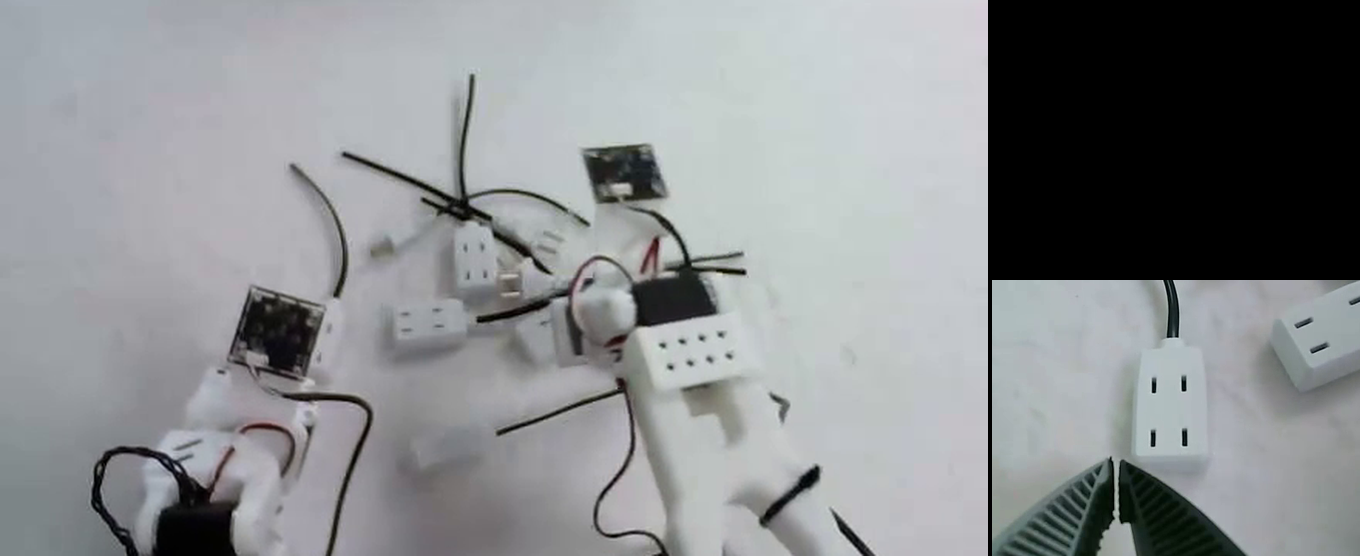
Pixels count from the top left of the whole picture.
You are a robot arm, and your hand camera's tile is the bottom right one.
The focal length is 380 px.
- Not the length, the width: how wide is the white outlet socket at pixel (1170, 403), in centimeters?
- 2.8 centimeters
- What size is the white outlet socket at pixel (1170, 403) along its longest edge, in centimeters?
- 5.5 centimeters
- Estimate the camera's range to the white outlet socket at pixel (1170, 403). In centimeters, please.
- 14.8 centimeters
